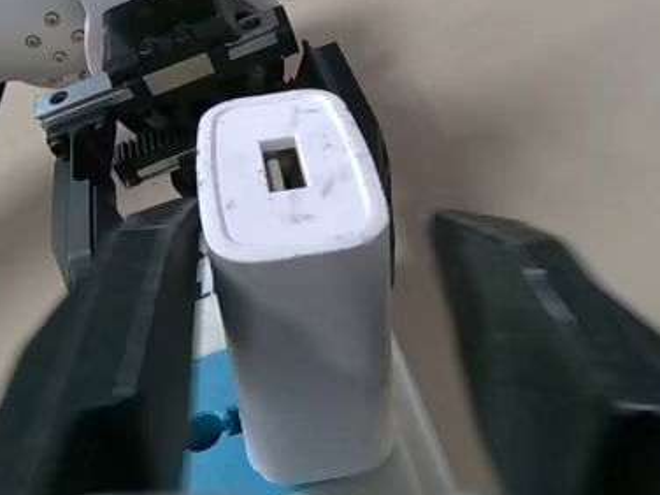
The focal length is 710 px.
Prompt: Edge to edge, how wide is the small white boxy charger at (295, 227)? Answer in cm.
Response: approx. 2.3 cm

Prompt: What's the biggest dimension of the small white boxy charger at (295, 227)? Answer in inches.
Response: approx. 2.5 in

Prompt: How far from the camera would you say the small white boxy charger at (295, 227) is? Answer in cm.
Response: approx. 8.9 cm

